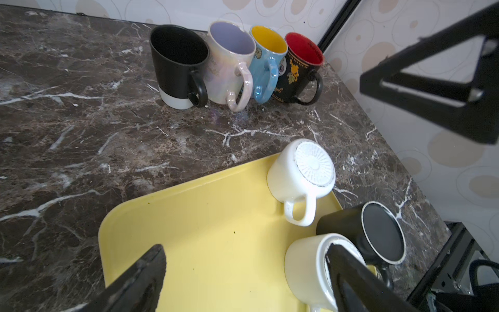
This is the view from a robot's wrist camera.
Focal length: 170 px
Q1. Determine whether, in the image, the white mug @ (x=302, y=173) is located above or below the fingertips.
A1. The white mug @ (x=302, y=173) appears above the fingertips in the image.

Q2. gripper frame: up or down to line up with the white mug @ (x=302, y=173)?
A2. For pointing at the white mug @ (x=302, y=173), the required vertical shift in the tool frame is down.

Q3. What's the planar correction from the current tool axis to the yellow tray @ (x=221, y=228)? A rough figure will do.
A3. It's 4 centimeters to the left and 12 centimeters down.

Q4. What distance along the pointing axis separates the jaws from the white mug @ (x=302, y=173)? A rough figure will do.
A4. Estimated 15 centimeters.

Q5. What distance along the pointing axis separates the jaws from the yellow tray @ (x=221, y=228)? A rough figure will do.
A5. Estimated 13 centimeters.

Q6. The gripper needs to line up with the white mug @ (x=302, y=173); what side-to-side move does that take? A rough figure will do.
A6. About 8 centimeters to the right.

